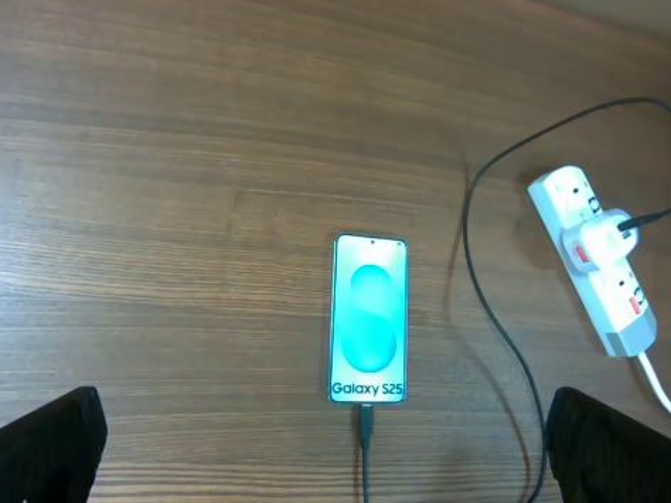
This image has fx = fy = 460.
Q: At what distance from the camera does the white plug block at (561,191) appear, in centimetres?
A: 47.3 centimetres.
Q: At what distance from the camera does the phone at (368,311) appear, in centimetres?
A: 40.8 centimetres.
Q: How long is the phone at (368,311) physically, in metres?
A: 0.145 metres.
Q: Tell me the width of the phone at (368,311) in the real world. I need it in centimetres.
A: 6.9 centimetres.
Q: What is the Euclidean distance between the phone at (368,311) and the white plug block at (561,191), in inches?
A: 9.6 inches.
